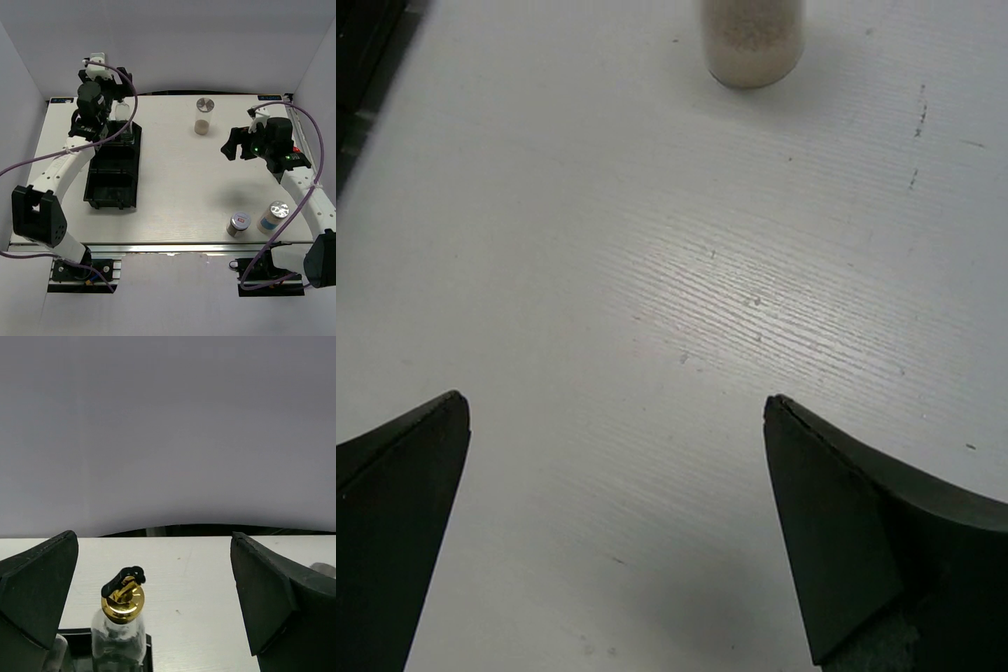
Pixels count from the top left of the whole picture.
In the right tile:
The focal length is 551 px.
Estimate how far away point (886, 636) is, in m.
0.08
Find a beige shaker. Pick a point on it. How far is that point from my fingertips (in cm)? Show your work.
Where the fingertips would meet: pixel (615, 405), depth: about 14.9 cm
Beige shaker: pixel (751, 35), depth: about 30.4 cm
Forward = object depth - fingertip depth = 30.4 - 14.9 = 15.5 cm
Right of the fingertips: about 6.9 cm
Down from the fingertips: about -18.9 cm
Distance = sqrt(forward^2 + right^2 + down^2) = sqrt(15.5^2 + 6.9^2 + (-18.9)^2) = 25.4 cm
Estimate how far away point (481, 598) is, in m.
0.35
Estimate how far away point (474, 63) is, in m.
0.41
